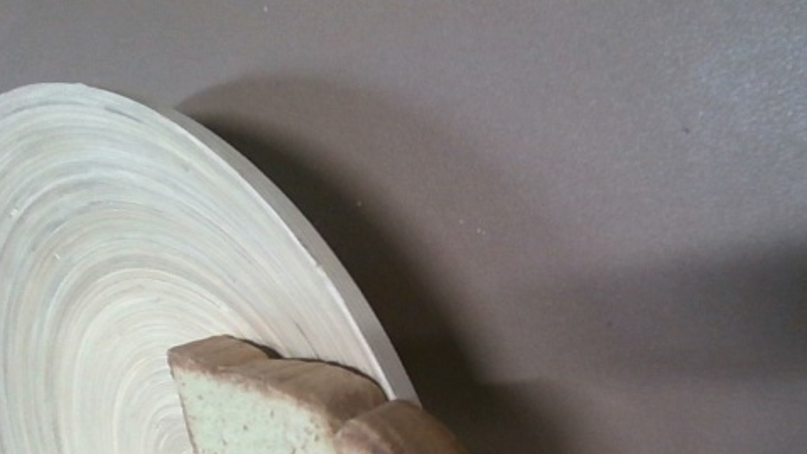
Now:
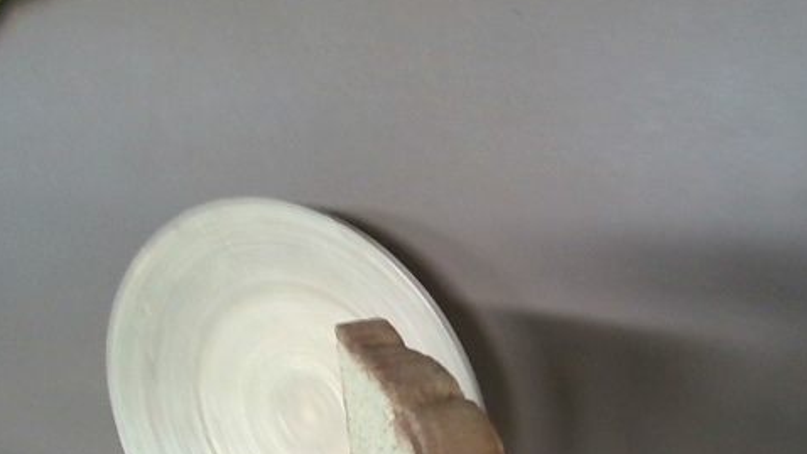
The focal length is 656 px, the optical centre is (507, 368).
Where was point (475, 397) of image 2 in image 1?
[386, 368]
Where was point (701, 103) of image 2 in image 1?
out of view
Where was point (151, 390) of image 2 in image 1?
out of view
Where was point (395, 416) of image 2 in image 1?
moved
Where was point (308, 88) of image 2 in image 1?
out of view
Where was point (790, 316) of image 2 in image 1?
out of view
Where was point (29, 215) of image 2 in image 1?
out of view
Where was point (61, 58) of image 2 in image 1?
out of view
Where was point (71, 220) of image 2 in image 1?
out of view
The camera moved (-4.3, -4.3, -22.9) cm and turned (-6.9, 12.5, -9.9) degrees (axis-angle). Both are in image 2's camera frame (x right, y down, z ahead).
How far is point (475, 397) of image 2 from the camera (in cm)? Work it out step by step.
Same point in image 1: (386, 368)
Lens distortion: small
With the camera's turn undone = (386, 368) rotated by (6.9, -12.5, 9.9) degrees = (237, 250)
Parallax in x = 237 - 475 = -238 px
Pixels from centre = 237 - 507 = -270 px
Depth = (focal length * move right - pixels from centre * move ahead) / parallax = (656 * (-4.3) - (-270) * (-22.9)) / (-238) = (-2820.8 - 6183) / (-238) = -9003.8 / (-238) = 37.8 cm
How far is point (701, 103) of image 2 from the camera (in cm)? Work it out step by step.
Same point in image 1: out of view, so can't triangulate
Estimated depth ~ 33.6 cm
